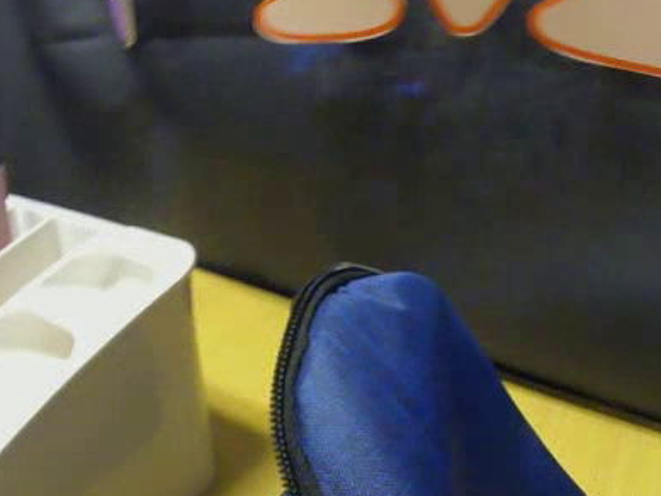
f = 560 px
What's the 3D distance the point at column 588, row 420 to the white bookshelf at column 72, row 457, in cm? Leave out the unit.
43.2
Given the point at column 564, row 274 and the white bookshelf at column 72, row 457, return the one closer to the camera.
white bookshelf at column 72, row 457
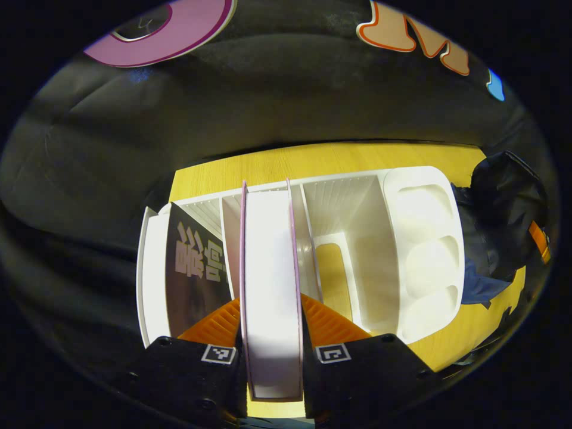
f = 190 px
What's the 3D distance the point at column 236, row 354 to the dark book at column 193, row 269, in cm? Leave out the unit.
9.0
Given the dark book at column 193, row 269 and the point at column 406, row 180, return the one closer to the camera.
dark book at column 193, row 269
